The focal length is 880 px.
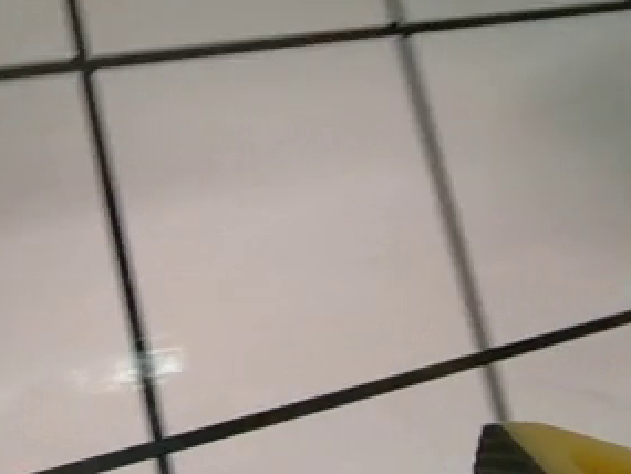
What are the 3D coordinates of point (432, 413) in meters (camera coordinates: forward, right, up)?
(0.255, 0.031, -0.048)

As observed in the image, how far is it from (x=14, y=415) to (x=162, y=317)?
43 millimetres

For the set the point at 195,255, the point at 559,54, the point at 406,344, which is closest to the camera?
the point at 195,255

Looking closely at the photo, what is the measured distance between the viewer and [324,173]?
0.825ft

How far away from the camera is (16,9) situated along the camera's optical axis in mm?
218

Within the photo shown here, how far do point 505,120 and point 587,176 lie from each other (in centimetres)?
3.4

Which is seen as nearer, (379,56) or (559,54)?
(379,56)

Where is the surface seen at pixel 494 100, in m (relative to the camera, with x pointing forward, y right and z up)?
(0.281, 0.056, 0.043)

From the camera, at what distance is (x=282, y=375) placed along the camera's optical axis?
0.24m

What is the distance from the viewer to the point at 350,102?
0.26m

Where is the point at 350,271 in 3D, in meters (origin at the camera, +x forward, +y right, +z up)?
(0.251, 0.009, -0.009)

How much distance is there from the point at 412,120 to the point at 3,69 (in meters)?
0.12

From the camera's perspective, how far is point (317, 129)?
25.2 centimetres

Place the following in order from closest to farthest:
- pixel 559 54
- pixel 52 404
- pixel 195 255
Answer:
1. pixel 52 404
2. pixel 195 255
3. pixel 559 54

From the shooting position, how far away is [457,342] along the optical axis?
263mm

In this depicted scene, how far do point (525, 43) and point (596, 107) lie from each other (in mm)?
32

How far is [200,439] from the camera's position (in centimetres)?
22.5

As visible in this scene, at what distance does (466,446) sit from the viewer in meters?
0.26

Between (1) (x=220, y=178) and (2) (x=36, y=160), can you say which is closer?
(2) (x=36, y=160)

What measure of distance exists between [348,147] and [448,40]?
0.05m

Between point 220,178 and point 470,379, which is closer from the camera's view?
point 220,178

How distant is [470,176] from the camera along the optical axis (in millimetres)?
273

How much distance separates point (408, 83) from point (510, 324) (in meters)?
0.08
